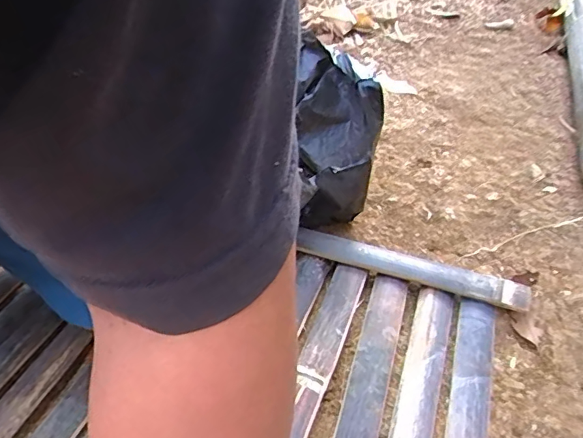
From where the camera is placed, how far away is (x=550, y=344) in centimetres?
45.1

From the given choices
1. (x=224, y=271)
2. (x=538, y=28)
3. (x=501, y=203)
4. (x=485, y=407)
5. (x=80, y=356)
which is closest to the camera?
(x=224, y=271)

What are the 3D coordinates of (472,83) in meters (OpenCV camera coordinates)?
(0.339, -0.253, 0.919)

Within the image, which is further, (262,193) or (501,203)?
(501,203)

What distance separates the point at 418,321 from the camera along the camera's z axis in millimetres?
471

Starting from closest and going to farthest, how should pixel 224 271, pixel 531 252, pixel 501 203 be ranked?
pixel 224 271
pixel 531 252
pixel 501 203

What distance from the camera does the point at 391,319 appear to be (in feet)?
1.532

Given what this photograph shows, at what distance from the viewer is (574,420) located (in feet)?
1.284

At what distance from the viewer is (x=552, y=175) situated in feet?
2.168

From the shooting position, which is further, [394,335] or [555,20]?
[555,20]

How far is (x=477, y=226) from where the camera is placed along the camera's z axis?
591mm

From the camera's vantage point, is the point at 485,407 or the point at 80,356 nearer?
the point at 485,407

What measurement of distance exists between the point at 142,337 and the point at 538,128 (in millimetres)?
771

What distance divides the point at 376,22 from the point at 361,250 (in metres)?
0.809

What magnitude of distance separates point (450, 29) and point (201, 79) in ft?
3.859

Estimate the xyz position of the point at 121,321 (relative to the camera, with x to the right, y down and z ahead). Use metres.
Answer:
(-0.062, 0.037, 0.174)

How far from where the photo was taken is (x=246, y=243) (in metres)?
0.153

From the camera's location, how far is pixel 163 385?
0.163 metres

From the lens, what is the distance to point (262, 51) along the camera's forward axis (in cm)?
13.8

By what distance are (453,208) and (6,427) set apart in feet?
1.710

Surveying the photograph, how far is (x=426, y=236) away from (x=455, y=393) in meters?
0.218

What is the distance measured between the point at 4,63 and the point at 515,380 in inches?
17.57

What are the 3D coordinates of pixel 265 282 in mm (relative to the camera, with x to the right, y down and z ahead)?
(-9, 21, 163)
